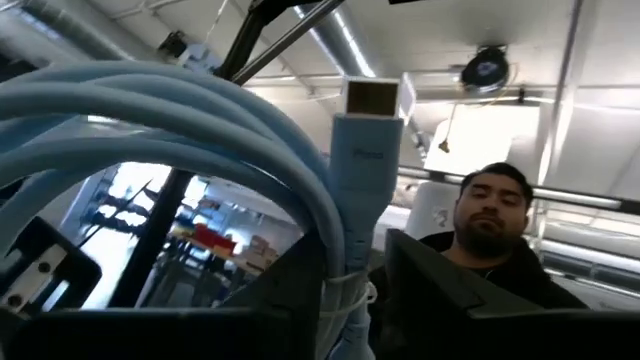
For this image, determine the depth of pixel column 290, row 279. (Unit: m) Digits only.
0.07
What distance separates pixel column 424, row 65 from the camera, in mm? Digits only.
2604
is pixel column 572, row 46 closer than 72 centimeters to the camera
no
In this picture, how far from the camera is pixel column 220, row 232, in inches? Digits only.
162
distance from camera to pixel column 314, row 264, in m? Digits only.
0.08
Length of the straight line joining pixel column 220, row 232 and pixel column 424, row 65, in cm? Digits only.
305
